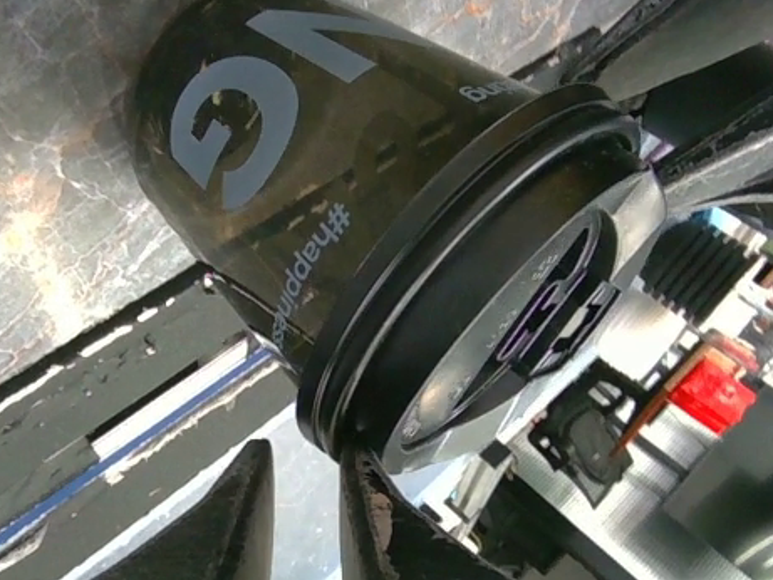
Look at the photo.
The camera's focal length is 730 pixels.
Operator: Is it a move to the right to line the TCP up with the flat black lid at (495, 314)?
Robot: Yep
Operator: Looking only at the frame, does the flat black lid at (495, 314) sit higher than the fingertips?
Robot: Yep
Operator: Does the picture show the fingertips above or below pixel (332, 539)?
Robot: Above
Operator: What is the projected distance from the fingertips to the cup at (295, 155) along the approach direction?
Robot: About 3.2 cm
